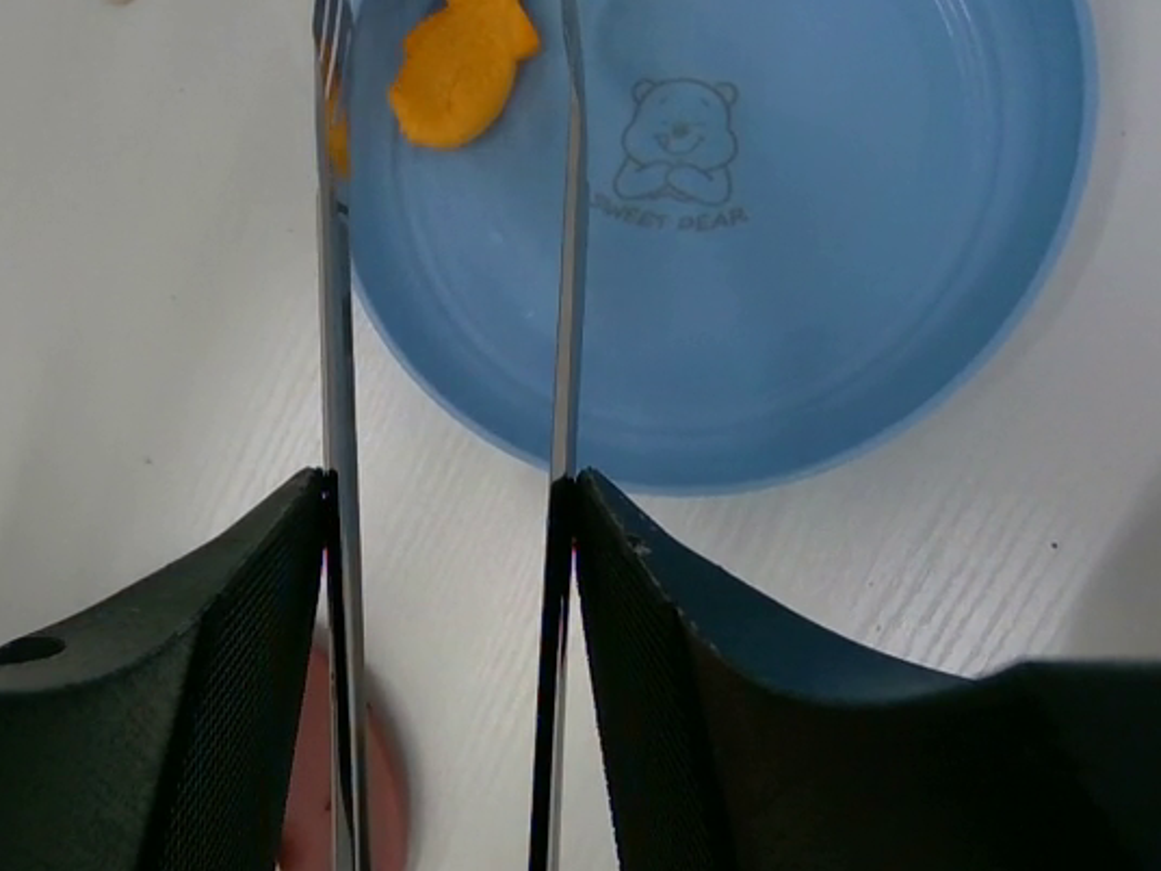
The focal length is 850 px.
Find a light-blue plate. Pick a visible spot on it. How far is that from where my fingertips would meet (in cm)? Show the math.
Where the fingertips would meet: pixel (446, 482), depth ≈ 14.9 cm
Light-blue plate: pixel (841, 35), depth ≈ 23.4 cm
Ahead = object depth − fingertip depth = 23.4 − 14.9 = 8.5 cm
Right of the fingertips ≈ 10.8 cm
Down from the fingertips ≈ -11.2 cm
Distance = √(ahead² + right² + down²) = √(8.5² + 10.8² + (-11.2)²) = 17.7 cm
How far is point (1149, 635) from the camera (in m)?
0.221
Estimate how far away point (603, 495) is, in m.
0.129
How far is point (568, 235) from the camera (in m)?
0.256
